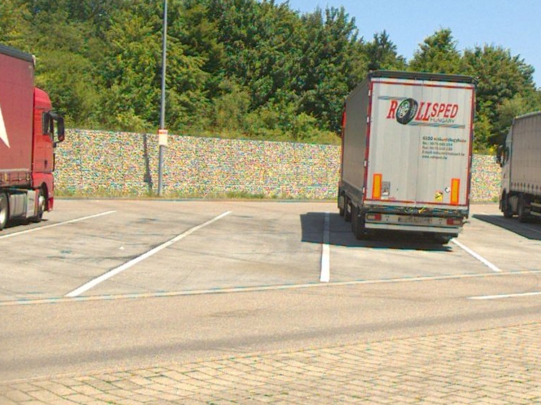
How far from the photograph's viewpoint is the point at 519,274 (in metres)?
21.0

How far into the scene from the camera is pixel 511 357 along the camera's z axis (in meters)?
9.47

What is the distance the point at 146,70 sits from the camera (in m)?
51.5

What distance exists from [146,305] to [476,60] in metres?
60.0

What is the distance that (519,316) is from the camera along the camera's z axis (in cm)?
1334

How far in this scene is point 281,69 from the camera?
188ft

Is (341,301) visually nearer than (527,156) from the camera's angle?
Yes

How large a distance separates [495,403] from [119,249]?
640 inches

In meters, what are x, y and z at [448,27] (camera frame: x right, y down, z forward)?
(11.05, -10.38, 69.37)

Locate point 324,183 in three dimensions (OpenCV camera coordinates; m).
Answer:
(2.68, -0.89, 55.77)

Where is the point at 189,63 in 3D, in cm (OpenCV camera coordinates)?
(-382, -627, 5378)

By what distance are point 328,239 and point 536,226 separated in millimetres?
12255

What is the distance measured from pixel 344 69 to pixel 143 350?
5141 cm

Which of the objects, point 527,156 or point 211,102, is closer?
point 527,156

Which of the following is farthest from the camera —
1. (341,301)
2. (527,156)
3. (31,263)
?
(527,156)

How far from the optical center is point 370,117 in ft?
87.0

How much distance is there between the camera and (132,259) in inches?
834

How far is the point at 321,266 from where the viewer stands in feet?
70.2

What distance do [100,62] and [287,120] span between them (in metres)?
10.4

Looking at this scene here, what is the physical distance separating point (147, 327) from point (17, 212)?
1627cm

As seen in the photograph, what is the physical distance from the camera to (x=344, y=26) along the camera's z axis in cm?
6170

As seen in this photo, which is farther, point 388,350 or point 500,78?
point 500,78

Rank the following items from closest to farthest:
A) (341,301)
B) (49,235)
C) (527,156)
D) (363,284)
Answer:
(341,301)
(363,284)
(49,235)
(527,156)
